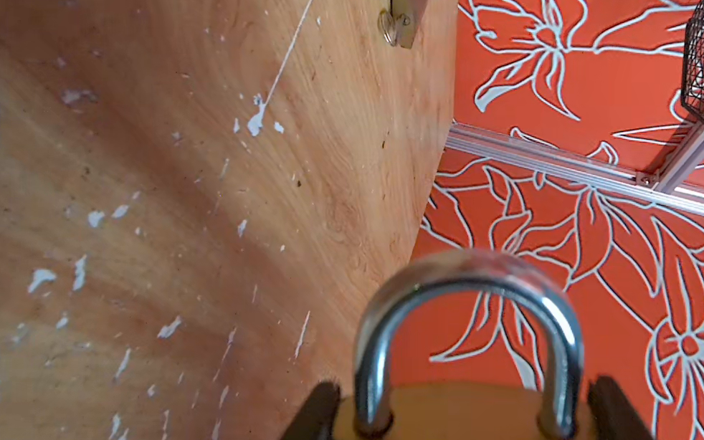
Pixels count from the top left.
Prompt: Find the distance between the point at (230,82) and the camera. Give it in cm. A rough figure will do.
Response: It's about 18 centimeters away.

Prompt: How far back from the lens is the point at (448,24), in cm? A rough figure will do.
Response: Its depth is about 55 centimeters.

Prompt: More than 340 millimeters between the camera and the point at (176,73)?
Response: No.

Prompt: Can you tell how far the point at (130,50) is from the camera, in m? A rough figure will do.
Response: Its depth is about 0.14 meters.

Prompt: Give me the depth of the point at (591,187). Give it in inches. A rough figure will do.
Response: About 32 inches from the camera.

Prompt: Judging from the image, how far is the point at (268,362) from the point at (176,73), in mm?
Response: It comes to 184 millimeters.

